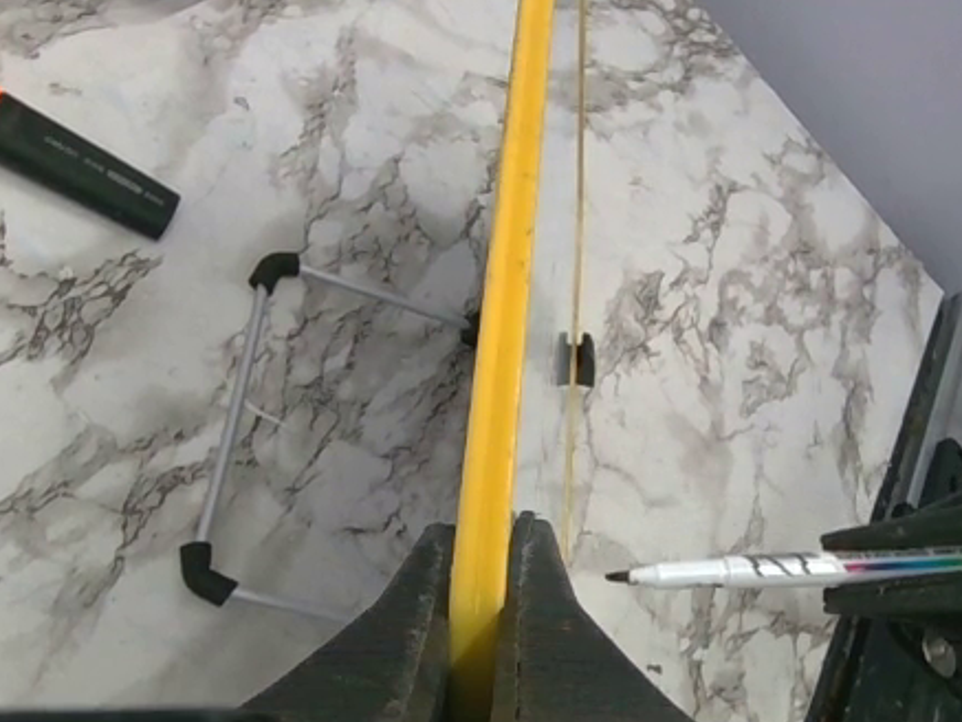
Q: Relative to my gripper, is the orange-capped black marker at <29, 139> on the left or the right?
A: Left
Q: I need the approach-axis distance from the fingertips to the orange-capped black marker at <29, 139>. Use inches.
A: About 8.9in
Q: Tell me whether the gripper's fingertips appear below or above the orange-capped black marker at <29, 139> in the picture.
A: Below
